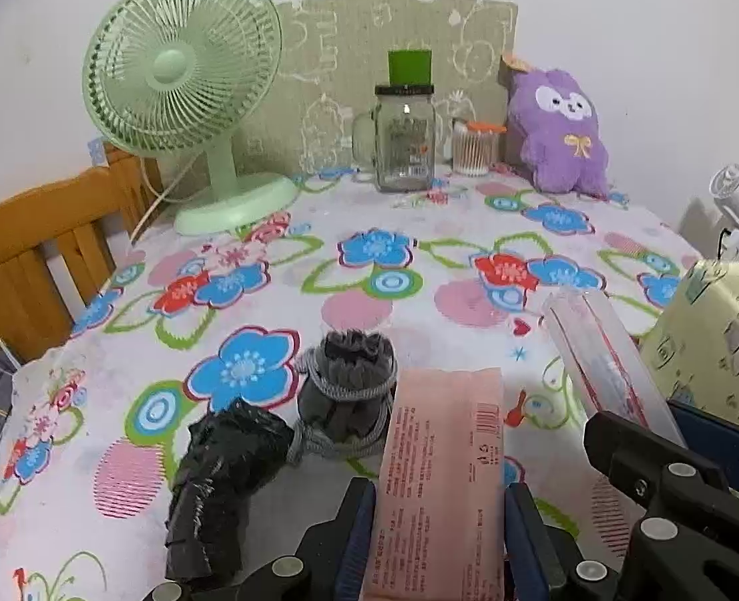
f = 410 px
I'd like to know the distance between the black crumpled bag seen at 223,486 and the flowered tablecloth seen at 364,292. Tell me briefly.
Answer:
Looks like 0.196 m.
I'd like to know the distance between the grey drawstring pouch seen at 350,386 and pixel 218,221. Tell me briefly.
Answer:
Looks like 0.361 m.
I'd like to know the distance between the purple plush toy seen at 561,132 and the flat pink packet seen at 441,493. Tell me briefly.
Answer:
Looks like 0.529 m.
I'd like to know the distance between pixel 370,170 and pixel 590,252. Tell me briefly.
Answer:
Looks like 0.347 m.
